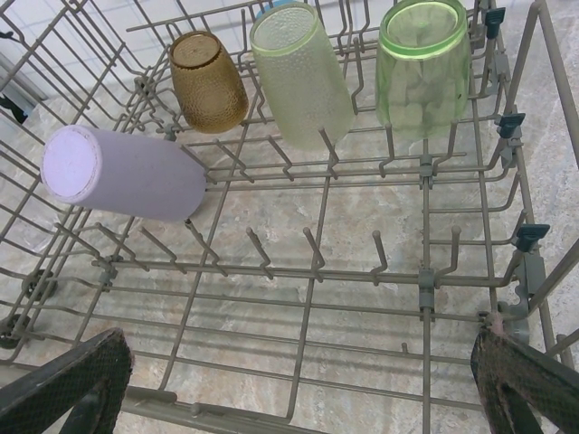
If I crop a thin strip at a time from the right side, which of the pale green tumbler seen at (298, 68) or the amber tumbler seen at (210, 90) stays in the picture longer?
the amber tumbler
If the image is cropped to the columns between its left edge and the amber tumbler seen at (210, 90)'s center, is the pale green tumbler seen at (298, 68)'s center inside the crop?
no
